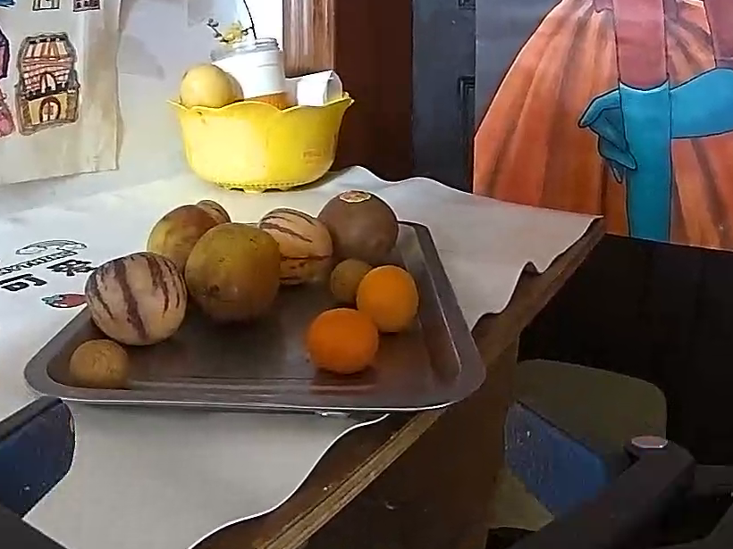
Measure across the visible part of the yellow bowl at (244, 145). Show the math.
Real size ≈ 16.8 cm
Opposite edges: (184, 148), (336, 140)
Size in pixels = √((336 − 184)² + (148 − 140)²) = 152 px
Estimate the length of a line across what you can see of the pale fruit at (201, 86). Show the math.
Real size ≈ 6.2 cm
Opposite edges: (181, 86), (240, 86)
Size in pixels = 240 − 181 = 59 px
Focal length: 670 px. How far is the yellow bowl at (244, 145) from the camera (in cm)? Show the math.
Depth = focal length × real size ÷ size in pixels = 670 × 16.8 ÷ 152 = 74.1 cm
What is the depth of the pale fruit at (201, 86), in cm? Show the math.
Depth = focal length × real size ÷ size in pixels = 670 × 6.2 ÷ 59 = 70.4 cm
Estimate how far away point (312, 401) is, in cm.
26.5
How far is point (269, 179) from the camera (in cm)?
71.7
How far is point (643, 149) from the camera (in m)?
0.83
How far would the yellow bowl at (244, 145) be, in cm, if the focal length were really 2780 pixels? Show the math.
Depth = focal length × real size ÷ size in pixels = 2780 × 16.8 ÷ 152 = 307.3 cm
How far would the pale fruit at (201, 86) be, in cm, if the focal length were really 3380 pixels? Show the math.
Depth = focal length × real size ÷ size in pixels = 3380 × 6.2 ÷ 59 = 355.2 cm
